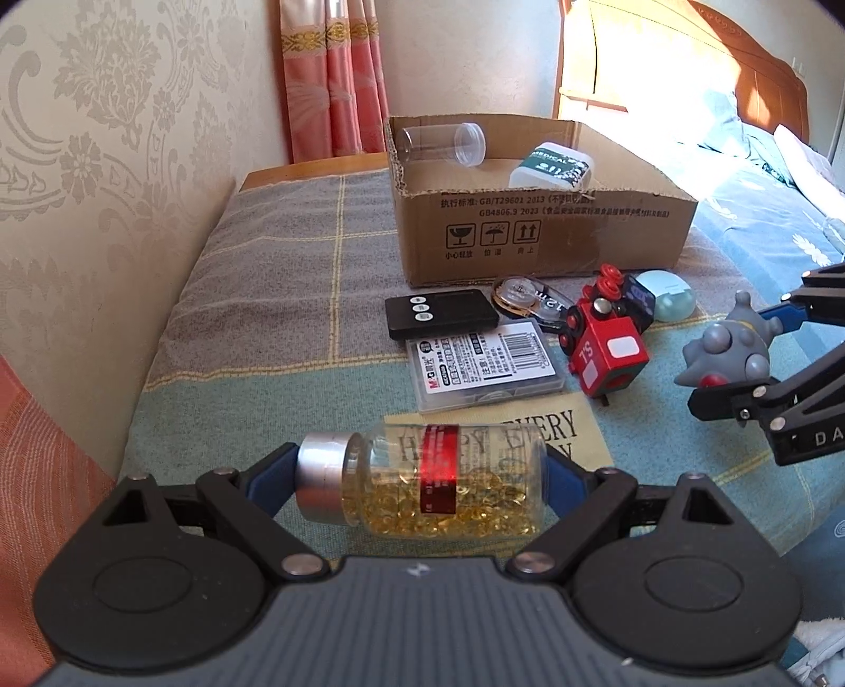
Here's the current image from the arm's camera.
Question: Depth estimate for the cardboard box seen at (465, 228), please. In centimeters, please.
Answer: 25.3 cm.

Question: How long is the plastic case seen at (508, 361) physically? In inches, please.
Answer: Roughly 3.4 in at its longest.

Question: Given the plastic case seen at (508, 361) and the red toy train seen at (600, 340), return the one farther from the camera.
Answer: The plastic case, I'd say.

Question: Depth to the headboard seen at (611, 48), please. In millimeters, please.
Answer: About 975 mm from the camera.

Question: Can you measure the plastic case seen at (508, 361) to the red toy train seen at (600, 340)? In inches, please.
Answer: Best guess: 2.3 in.

